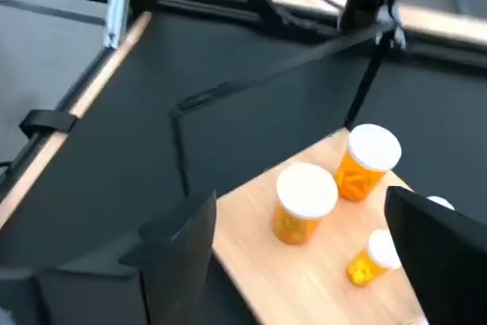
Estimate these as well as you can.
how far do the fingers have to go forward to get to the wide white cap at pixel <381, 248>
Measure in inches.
Approx. 3.6 in.
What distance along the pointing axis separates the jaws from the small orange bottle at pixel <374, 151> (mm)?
Approx. 161 mm.
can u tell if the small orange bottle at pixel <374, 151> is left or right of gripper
For the small orange bottle at pixel <374, 151>, it's right.
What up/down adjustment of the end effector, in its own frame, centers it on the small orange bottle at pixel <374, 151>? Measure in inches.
In the gripper frame, the vertical correction needed to align with the small orange bottle at pixel <374, 151> is 1.9 in down.
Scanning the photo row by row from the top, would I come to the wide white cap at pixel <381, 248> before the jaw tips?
No.
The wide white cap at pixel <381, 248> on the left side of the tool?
no
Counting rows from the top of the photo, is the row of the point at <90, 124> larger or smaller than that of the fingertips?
The row number is smaller for the point at <90, 124>.
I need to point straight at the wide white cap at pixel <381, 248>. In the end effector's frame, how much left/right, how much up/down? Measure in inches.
In gripper coordinates, pointing the fingers straight at the wide white cap at pixel <381, 248> calls for a shift of 2.6 in right and 3.7 in down.
